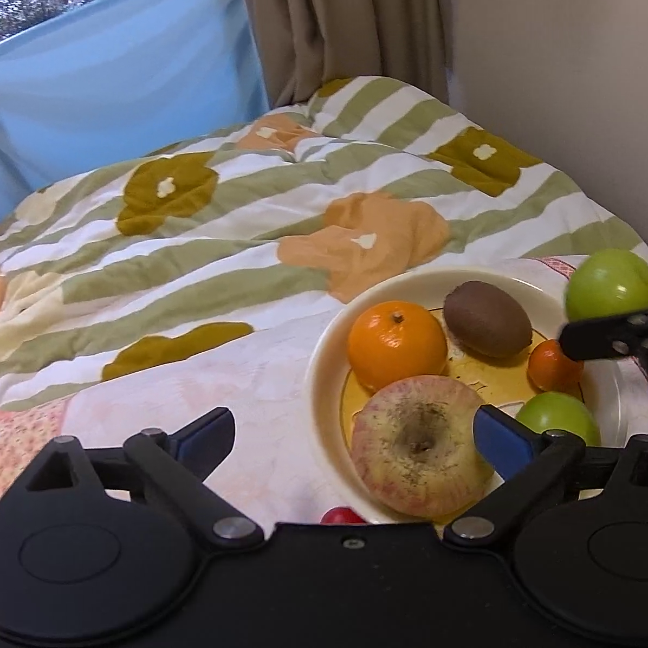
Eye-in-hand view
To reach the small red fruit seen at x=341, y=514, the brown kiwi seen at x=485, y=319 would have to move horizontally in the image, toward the left.
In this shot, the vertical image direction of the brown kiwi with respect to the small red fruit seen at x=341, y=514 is up.
